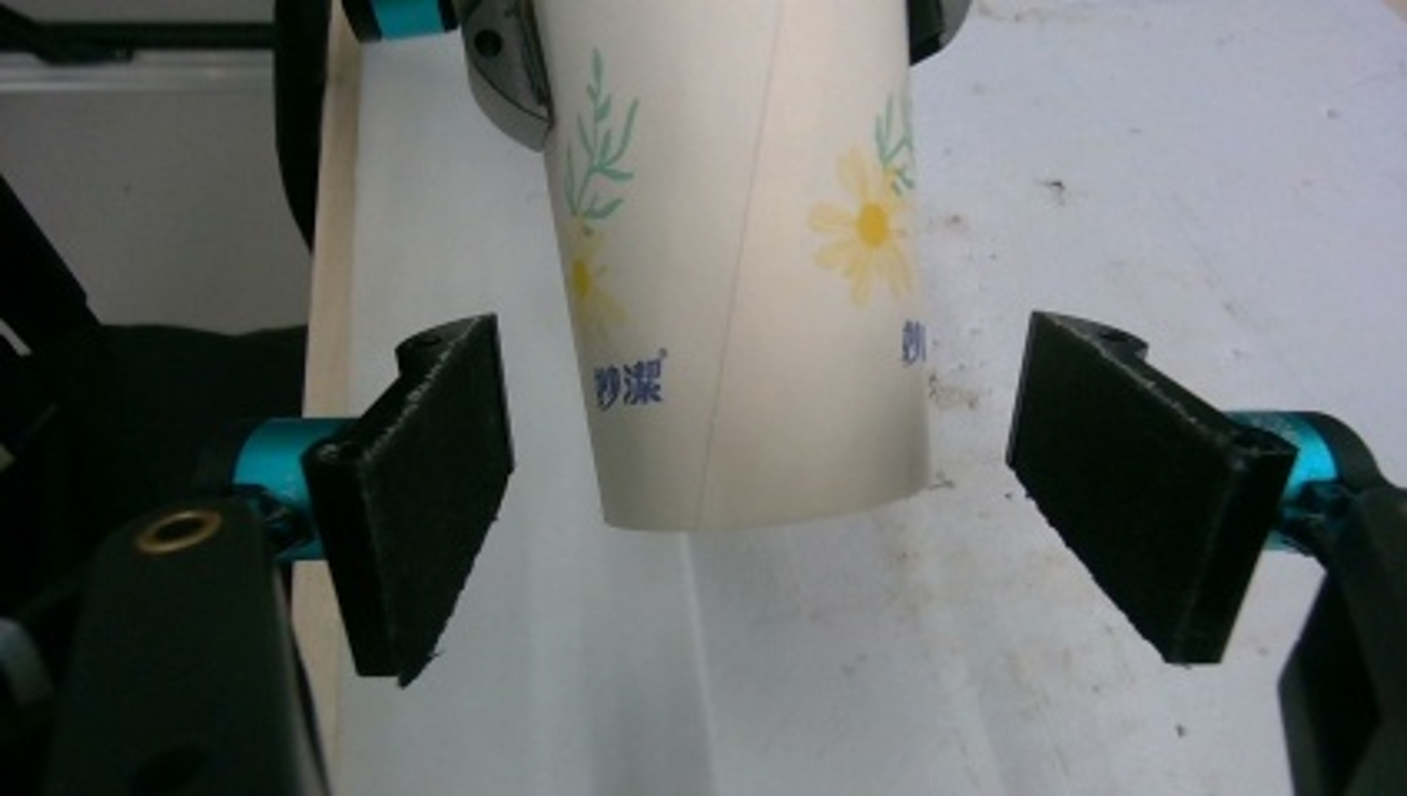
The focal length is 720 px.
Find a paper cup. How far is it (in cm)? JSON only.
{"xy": [731, 140], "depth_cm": 9.1}
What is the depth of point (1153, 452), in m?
0.073
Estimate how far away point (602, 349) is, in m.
0.102
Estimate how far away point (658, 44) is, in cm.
9.0
